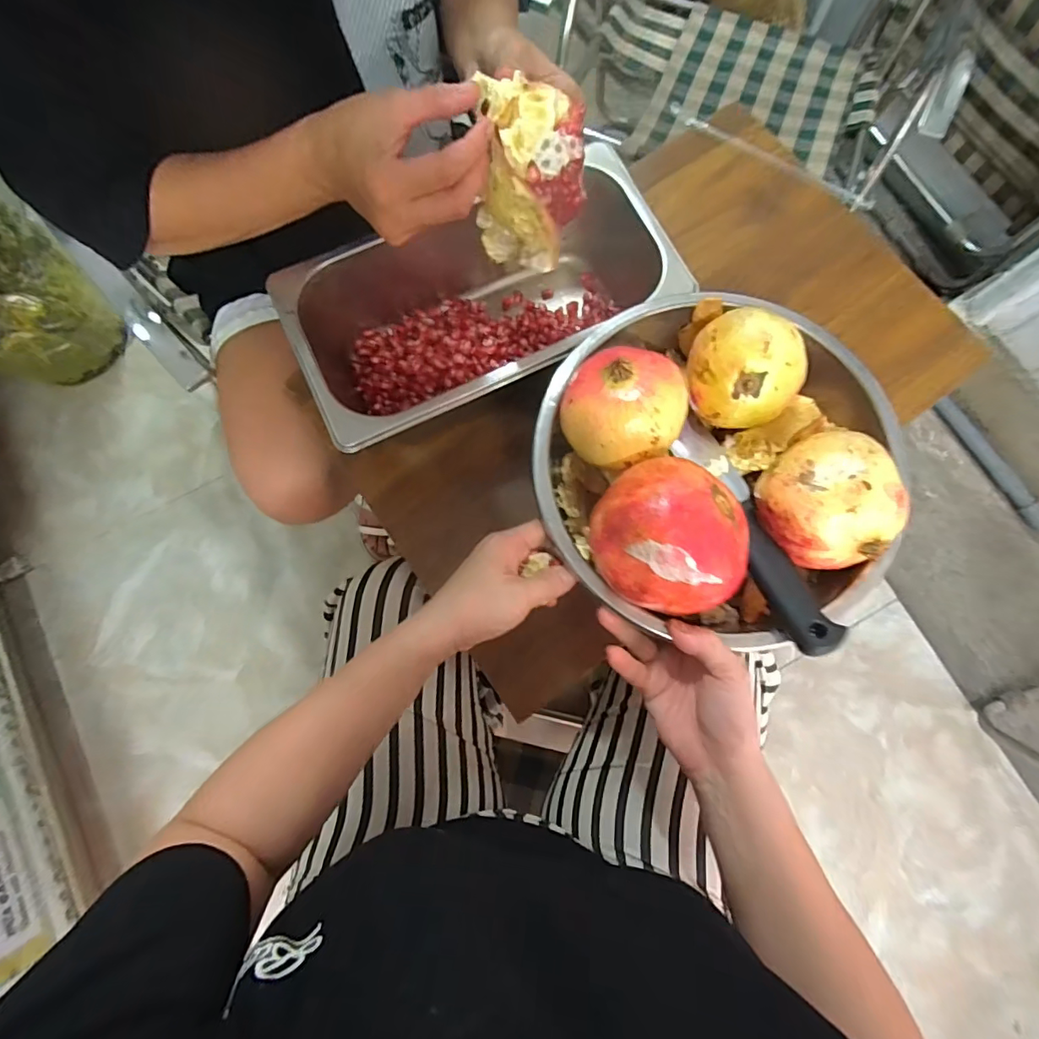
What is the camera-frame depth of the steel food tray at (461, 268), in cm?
46.5
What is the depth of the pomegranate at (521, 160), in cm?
34.0
